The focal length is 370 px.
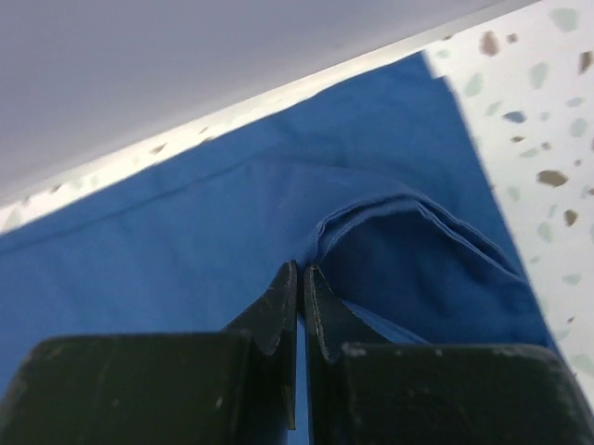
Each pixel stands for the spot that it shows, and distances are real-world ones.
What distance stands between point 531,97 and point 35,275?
473 mm

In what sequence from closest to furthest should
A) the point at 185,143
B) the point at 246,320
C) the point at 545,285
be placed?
the point at 246,320
the point at 545,285
the point at 185,143

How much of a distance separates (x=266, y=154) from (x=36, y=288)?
260 millimetres

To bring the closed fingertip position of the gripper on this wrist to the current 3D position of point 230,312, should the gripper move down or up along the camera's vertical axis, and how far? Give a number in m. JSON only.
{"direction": "down", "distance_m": 0.056}

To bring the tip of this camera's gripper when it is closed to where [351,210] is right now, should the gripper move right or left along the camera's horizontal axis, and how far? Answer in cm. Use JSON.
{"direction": "right", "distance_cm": 2.5}

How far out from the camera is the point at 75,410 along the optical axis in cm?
3.0

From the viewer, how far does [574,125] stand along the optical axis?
28.4 cm

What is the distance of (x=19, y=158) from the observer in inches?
12.66

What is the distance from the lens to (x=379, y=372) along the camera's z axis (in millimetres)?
32

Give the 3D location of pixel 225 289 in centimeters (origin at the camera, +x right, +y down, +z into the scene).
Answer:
(-6.9, 5.4, 32.0)

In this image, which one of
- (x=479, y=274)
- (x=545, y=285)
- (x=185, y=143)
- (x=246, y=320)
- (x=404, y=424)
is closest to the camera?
(x=404, y=424)

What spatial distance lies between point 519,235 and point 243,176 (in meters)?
0.23

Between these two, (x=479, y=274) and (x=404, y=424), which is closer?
(x=404, y=424)

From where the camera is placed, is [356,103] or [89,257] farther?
[89,257]

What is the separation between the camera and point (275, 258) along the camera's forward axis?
307mm

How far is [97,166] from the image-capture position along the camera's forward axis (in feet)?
1.16

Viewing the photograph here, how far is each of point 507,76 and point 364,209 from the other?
0.679 feet

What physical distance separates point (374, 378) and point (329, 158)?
28.7 cm

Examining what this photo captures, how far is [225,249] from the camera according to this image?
322 mm

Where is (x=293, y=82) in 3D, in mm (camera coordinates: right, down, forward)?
(-10, -130, 324)

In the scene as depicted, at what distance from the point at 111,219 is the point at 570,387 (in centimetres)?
37.1

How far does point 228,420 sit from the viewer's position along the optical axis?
0.108ft

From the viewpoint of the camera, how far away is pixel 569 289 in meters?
0.28

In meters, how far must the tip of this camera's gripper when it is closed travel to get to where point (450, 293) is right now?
0.16

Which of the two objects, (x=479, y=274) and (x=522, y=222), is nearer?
(x=479, y=274)

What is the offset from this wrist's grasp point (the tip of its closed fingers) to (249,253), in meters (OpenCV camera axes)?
(-0.047, 0.004, 0.168)

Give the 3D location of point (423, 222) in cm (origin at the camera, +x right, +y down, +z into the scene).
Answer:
(8.4, -0.4, 25.7)
